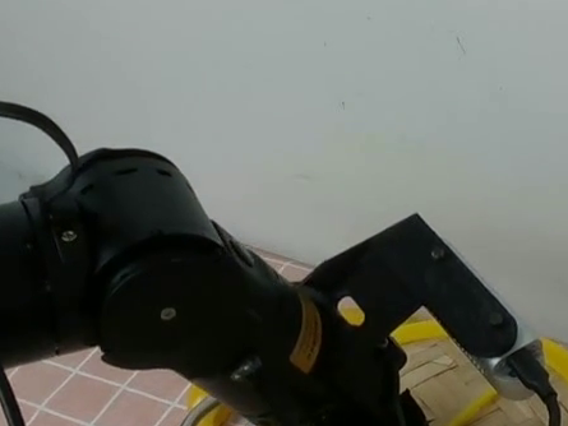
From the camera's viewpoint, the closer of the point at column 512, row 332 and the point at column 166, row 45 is the point at column 512, row 332.
